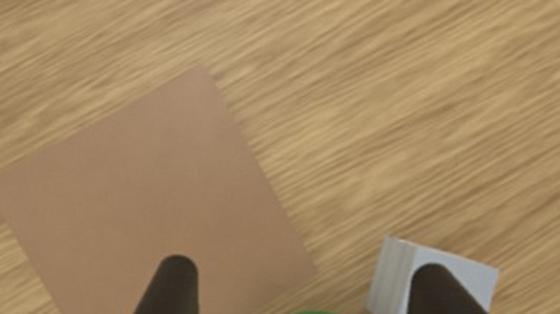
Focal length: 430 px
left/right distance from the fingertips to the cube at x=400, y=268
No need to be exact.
Roughly 46 millimeters to the right.
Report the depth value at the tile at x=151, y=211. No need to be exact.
Maybe 186 millimeters.
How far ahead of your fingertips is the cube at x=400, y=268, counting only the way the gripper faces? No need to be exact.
71 millimeters or so.
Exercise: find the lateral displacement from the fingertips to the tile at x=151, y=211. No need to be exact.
57 millimeters to the left or so.
